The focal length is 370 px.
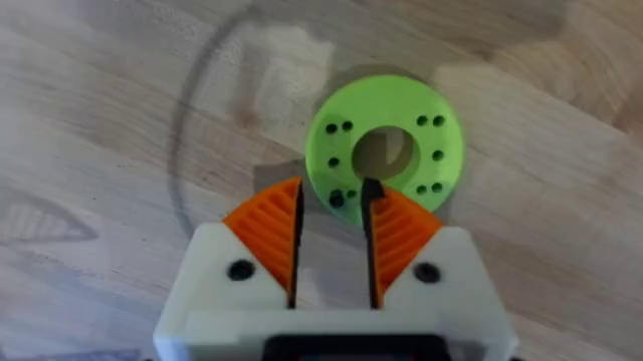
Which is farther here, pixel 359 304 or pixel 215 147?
pixel 359 304

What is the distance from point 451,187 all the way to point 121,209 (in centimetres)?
20.3

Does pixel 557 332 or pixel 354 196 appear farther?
pixel 557 332

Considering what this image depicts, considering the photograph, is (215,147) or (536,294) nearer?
(215,147)

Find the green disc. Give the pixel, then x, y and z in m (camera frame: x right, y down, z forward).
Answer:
(385, 151), at (0.035, -0.014, 0.217)

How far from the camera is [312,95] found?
209mm

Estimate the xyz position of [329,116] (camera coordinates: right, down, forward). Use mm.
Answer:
(2, -31, 195)

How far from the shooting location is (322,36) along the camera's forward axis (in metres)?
0.199

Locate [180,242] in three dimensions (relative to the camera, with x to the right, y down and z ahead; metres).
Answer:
(-0.095, 0.044, 0.241)

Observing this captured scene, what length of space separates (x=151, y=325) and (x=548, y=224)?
282 mm

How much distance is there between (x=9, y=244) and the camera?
241 mm

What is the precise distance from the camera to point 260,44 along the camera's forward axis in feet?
0.657

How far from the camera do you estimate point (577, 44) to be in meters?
0.200

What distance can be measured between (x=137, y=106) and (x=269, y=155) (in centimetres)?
8.0

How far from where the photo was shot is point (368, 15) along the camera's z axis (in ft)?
0.641

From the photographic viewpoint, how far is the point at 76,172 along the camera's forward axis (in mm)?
224

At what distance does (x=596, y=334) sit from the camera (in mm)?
268

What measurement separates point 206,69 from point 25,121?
0.369 ft
